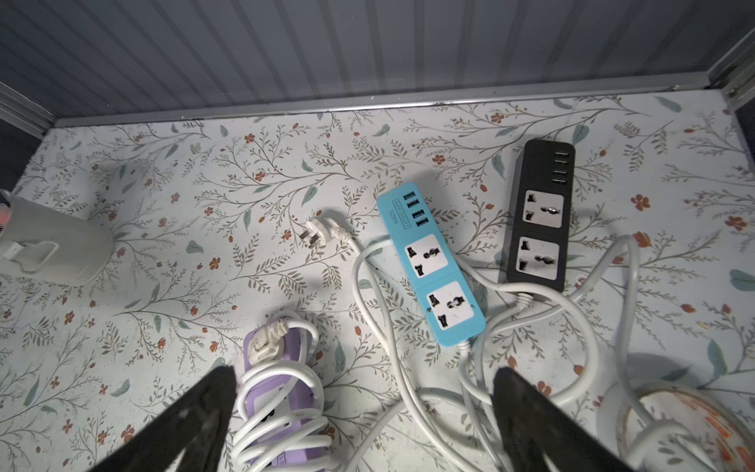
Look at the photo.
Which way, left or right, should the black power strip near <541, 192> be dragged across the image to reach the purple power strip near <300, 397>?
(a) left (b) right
(a)
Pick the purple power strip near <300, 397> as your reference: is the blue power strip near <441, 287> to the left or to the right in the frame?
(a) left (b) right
(b)
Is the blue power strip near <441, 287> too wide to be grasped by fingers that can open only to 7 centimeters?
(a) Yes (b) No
(b)
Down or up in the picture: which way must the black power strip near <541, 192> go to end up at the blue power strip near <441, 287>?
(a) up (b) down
(b)
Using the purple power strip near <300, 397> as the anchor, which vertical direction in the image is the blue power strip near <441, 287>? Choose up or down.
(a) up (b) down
(a)
